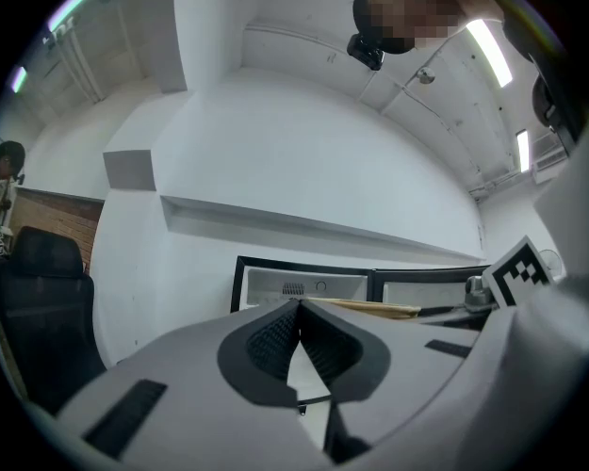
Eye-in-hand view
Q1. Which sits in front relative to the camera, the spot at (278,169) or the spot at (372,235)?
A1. spot at (278,169)

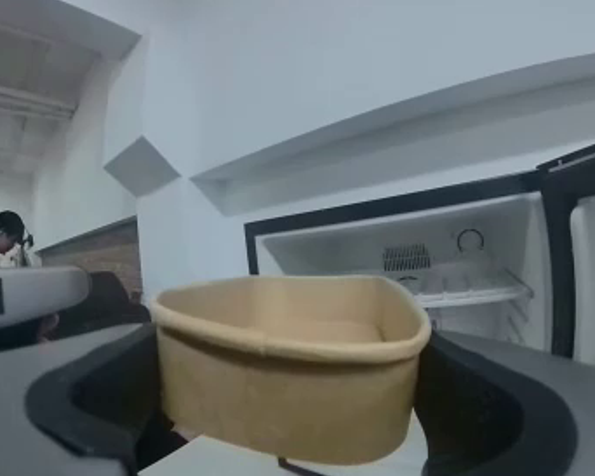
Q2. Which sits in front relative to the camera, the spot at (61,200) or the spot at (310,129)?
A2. spot at (310,129)

